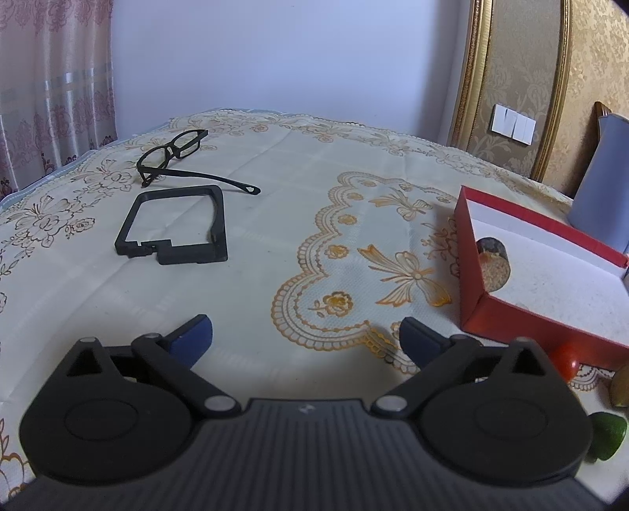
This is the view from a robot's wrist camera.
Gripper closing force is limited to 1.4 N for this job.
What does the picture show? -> A gripper faces a table with a patterned cloth, holding black glasses, a dark rectangular frame, an open red and white box and a few small colourful items.
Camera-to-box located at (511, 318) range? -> 5.8 inches
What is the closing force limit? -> 1.4 N
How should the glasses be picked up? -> Gently, by the frame, avoiding the lenses.
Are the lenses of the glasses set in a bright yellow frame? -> No, the glasses have a black frame.
